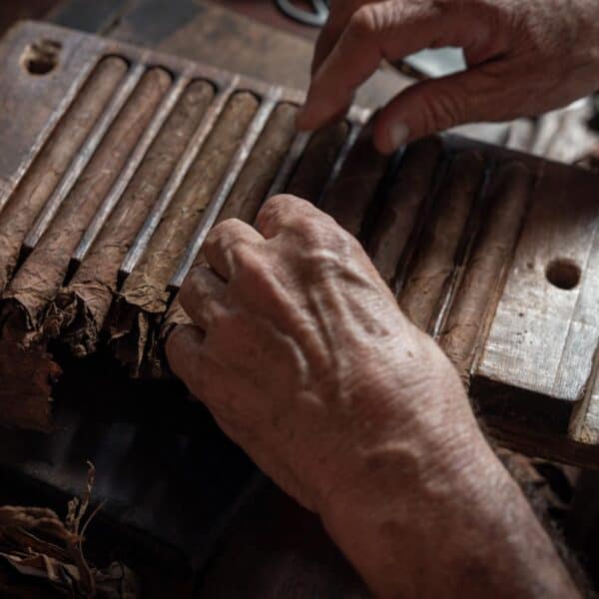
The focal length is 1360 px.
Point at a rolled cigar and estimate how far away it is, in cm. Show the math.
Location: (176, 236)
Endpoints: (118, 355), (246, 92)
Span in the image = sqrt((246 - 118)^2 + (355 - 92)^2) = 292 px
Physical span ≈ 13.5 cm
Depth = focal length * physical span / span in the image = 1360 * 13.5 / 292 = 62.9 cm
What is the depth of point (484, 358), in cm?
59.9
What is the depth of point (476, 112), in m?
0.670
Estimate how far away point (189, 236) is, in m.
0.631
